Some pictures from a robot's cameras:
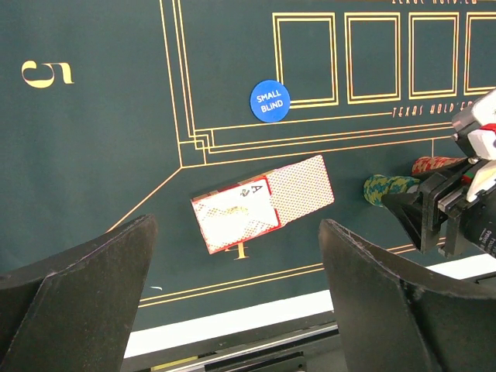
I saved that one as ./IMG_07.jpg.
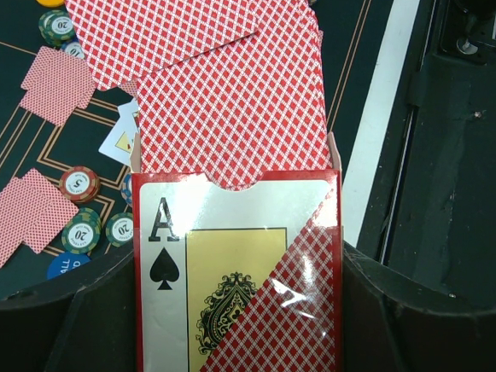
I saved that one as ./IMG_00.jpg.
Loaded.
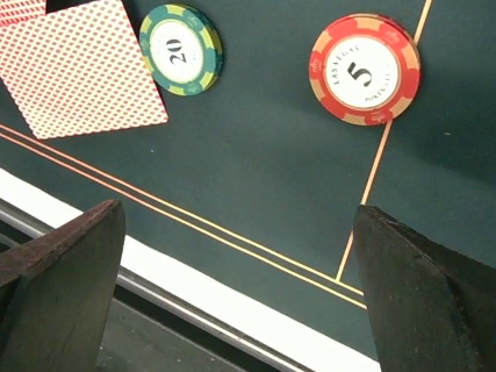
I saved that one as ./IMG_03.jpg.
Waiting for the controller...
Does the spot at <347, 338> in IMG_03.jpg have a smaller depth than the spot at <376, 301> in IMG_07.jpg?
no
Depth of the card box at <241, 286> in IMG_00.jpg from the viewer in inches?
4.0 inches
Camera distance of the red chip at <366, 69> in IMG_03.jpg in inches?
6.2 inches
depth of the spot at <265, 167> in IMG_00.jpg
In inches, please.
4.2 inches
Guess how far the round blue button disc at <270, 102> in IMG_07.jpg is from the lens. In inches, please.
14.0 inches
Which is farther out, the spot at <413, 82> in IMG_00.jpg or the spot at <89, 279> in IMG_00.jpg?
the spot at <413, 82> in IMG_00.jpg
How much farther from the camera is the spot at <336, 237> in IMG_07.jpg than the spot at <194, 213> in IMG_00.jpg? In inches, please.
0.8 inches
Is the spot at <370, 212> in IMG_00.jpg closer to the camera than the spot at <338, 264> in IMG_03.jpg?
no
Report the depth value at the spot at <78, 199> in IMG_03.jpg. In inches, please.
11.7 inches
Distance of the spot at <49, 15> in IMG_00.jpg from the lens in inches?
17.2 inches
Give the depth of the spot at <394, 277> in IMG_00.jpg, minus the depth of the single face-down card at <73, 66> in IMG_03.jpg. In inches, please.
-5.2 inches
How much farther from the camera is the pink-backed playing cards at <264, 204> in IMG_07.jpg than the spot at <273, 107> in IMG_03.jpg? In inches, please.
6.4 inches
